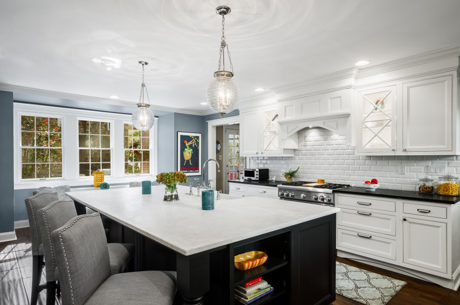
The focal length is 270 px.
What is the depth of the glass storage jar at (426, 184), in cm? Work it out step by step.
Edges: (426, 176), (426, 193)
Real span ~ 21.3 cm
Span in pixels = 193 - 176 = 17 px
Depth = focal length * real span / span in pixels = 270 * 21.3 / 17 = 338.3 cm
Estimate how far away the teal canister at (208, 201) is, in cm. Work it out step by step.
Edges: (207, 189), (207, 210)
Real span ~ 17.2 cm
Span in pixels = 210 - 189 = 21 px
Depth = focal length * real span / span in pixels = 270 * 17.2 / 21 = 221.1 cm
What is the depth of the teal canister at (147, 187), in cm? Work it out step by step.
Edges: (146, 180), (146, 194)
Real span ~ 16.8 cm
Span in pixels = 194 - 180 = 14 px
Depth = focal length * real span / span in pixels = 270 * 16.8 / 14 = 324.0 cm
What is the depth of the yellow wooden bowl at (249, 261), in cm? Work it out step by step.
Edges: (234, 264), (267, 255)
Real span ~ 22.7 cm
Span in pixels = sqrt((267 - 234)**2 + (264 - 255)**2) = 34 px
Depth = focal length * real span / span in pixels = 270 * 22.7 / 34 = 180.3 cm
